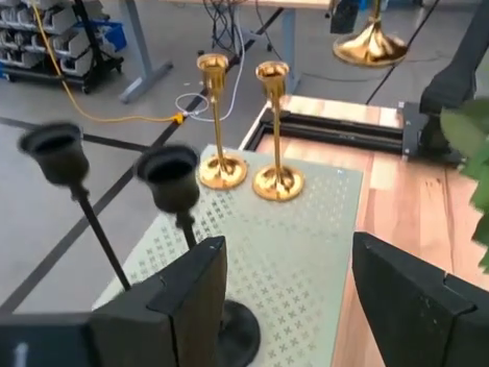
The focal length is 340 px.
Prompt: Seen from the wrist camera, if the arm fetches the black candlestick at pixel [51, 144] and brings it back to the gripper's starting point, is the trip out a move to the left?
A. no B. yes
Response: B. yes

Prompt: In a 180-degree rotated copy of this photo, is the gripper to the left of the black candlestick at pixel [51, 144]?
A. yes B. no
Response: A. yes

Prompt: Suppose a sound pulse were emitted from the camera. Which would it hit later, the gold candlestick at pixel [277, 184] or the black candlestick at pixel [51, 144]?
A. the gold candlestick B. the black candlestick
Response: A. the gold candlestick

Prompt: If you set aside whichever of the black candlestick at pixel [51, 144] and the gold candlestick at pixel [277, 184] is farther from the camera, is the gold candlestick at pixel [277, 184] what remains?
A. no B. yes
Response: A. no

